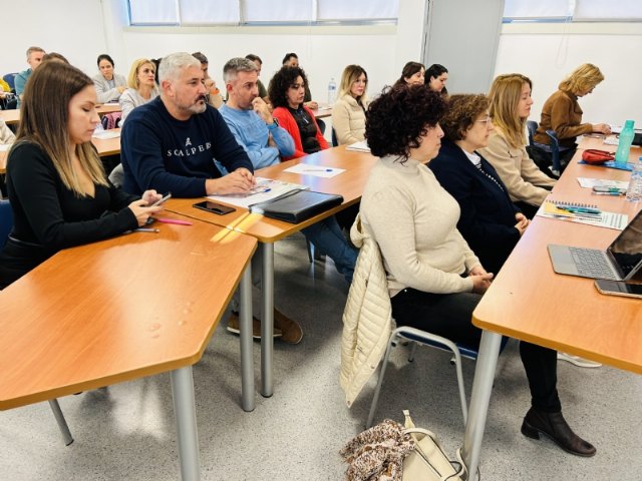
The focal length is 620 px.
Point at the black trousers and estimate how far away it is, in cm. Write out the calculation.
Pixel: (468, 335)
Opposite edges: (398, 293), (561, 405)
Size in the image = √((561 - 398)² + (405 - 293)²) = 198 px
Physical size ≈ 65.3 cm
Depth = focal length × physical size / size in the image = 620 × 65.3 / 198 = 204.5 cm
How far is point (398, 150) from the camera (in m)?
2.03
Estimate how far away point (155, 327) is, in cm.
157.6
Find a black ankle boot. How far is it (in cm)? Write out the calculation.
Pixel: (555, 432)
Opposite edges: (525, 416), (594, 453)
Size in the image = √((594 - 525)² + (453 - 416)²) = 78 px
Physical size ≈ 26.9 cm
Depth = focal length × physical size / size in the image = 620 × 26.9 / 78 = 213.8 cm
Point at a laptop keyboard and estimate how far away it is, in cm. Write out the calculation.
Pixel: (591, 264)
Opposite edges: (569, 248), (616, 279)
Size in the image = √((616 - 569)² + (279 - 248)²) = 56 px
Physical size ≈ 17.8 cm
Depth = focal length × physical size / size in the image = 620 × 17.8 / 56 = 197.1 cm
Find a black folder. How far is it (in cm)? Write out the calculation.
Pixel: (297, 205)
Opposite edges: (250, 210), (342, 199)
Size in the image = √((342 - 250)² + (210 - 199)²) = 93 px
Physical size ≈ 34.8 cm
Depth = focal length × physical size / size in the image = 620 × 34.8 / 93 = 232.0 cm
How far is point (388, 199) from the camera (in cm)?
195.2
